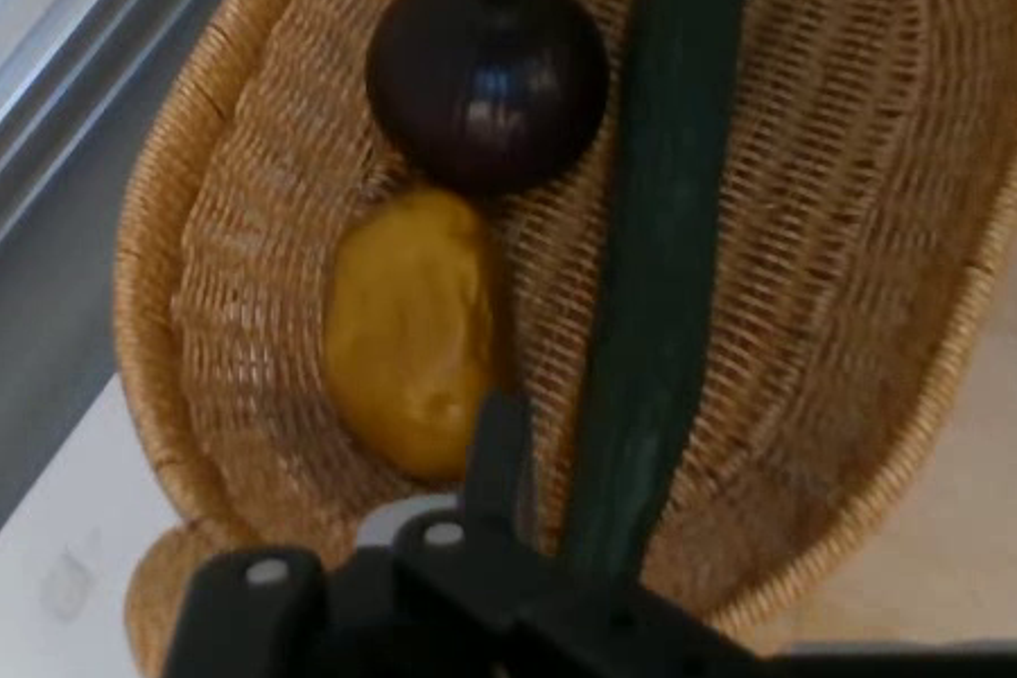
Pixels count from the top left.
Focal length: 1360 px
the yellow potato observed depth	42 centimeters
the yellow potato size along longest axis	9 centimeters
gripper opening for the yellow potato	6 centimeters
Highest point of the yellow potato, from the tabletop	7 centimeters
